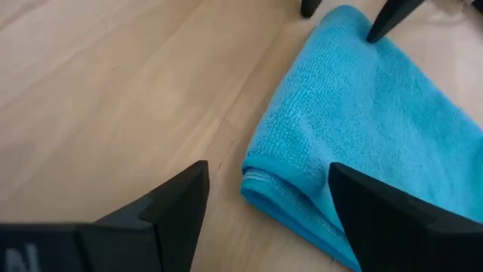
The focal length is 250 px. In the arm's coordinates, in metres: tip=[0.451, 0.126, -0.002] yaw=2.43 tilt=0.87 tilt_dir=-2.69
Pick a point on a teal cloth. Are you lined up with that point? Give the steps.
Teal cloth: at (359, 113)
Going straight down, the gripper lands at: (265, 178)
Error right in the image ≈ 0.061 m
Error up in the image ≈ 0.044 m
Image right, in the arm's axes = (cos(yaw), sin(yaw)) = (cos(2.43), sin(2.43)) = (-0.757, 0.653)
Image up, in the arm's axes = (-sin(yaw), cos(yaw)) = (-0.653, -0.757)
Move = error right × image right + error up × image up = 0.061 × (-0.757, 0.653) + 0.044 × (-0.653, -0.757) = (-0.075, 0.007) m
New position = tip + move = (0.451, 0.126) + (-0.075, 0.007) = (0.376, 0.133) m
Length of the move = √((-0.075)² + 0.007²) = 0.075 m
Lined up (within 0.02 m)? 0.075 ≥ 0.02, so no
